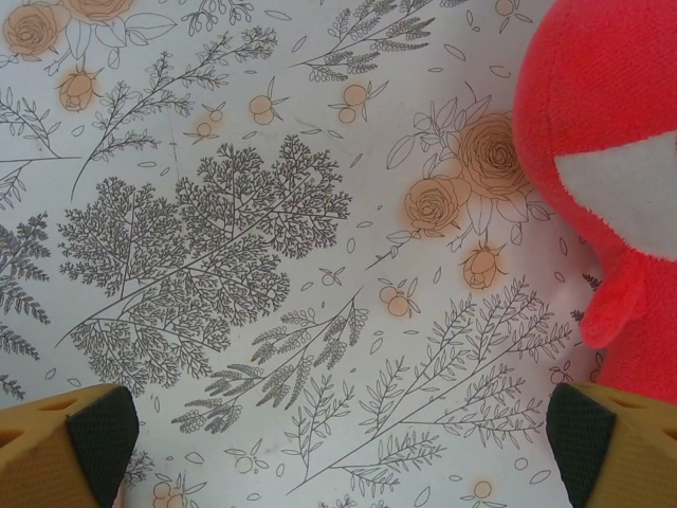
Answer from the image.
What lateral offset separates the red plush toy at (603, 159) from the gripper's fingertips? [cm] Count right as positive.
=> 8.4
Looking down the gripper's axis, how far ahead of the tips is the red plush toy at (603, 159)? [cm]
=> 6.3
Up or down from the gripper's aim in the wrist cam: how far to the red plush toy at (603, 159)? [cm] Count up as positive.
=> 4.1
